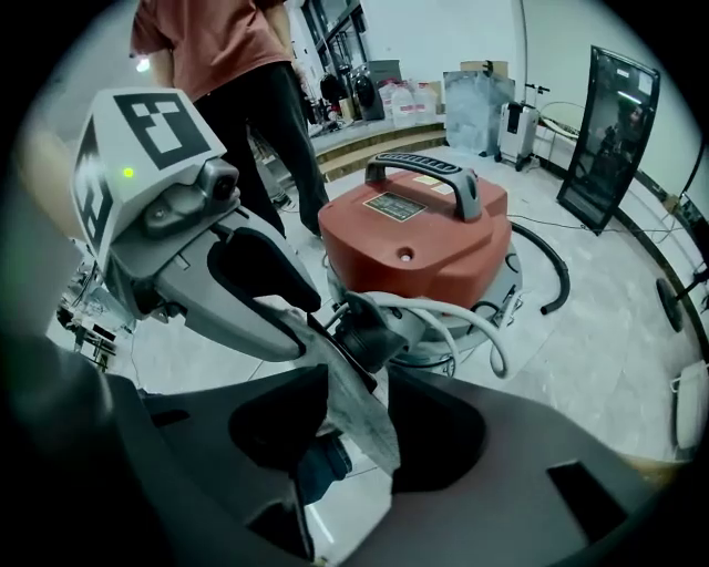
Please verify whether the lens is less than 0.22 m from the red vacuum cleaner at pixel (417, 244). Yes.
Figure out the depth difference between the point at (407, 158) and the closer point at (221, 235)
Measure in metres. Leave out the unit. 0.047
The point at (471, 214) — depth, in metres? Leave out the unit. 0.129
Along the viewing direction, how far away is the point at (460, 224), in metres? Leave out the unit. 0.137
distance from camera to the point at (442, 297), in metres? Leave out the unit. 0.140
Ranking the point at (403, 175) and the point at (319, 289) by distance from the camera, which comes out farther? point at (319, 289)
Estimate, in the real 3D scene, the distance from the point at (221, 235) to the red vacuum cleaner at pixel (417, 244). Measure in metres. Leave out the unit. 0.154
